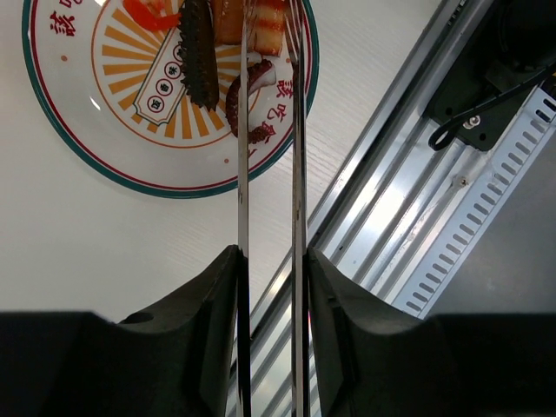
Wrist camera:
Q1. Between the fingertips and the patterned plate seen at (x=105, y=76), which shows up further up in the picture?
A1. The patterned plate seen at (x=105, y=76) is further up in the picture.

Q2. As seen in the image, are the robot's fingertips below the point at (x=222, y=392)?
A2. No.

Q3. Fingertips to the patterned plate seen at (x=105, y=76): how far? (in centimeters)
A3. I estimate 19.8 centimeters.

